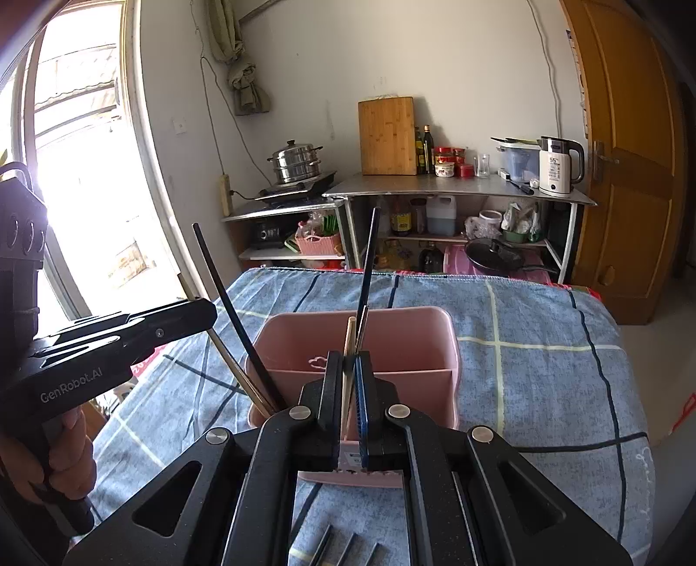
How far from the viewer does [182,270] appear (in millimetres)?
1236

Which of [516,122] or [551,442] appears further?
[516,122]

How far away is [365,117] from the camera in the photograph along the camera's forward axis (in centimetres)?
121.2

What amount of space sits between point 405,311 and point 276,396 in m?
0.120

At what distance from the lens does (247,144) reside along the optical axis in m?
1.387

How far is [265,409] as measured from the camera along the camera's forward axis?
181 mm

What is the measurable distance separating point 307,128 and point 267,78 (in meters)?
0.462

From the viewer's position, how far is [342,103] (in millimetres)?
1226

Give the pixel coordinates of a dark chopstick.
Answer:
(369, 270)

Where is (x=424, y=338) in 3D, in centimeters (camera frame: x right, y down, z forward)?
(6.1, 3.6, 20.2)

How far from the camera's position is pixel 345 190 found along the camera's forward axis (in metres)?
1.122

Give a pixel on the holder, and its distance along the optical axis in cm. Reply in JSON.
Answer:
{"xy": [413, 340], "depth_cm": 20.5}

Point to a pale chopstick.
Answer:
(347,375)

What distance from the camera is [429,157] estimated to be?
120.5cm

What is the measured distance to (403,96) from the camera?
110.5cm

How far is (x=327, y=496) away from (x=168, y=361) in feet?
1.178

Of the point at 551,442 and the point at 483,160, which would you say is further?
the point at 483,160

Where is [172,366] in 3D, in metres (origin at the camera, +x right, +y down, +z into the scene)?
(-0.297, 0.126, 0.377)

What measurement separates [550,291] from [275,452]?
0.476 m

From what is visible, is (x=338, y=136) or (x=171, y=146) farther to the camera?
(x=338, y=136)
